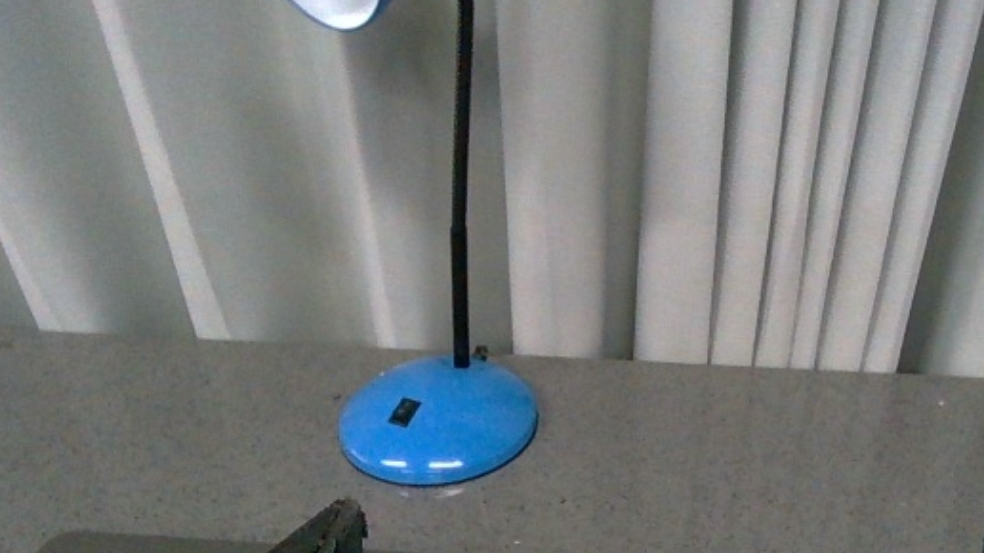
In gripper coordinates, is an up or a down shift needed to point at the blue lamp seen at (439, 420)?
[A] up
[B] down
[B] down
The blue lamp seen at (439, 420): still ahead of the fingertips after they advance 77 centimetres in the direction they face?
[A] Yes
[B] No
[B] No
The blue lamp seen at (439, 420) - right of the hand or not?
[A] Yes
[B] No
[B] No
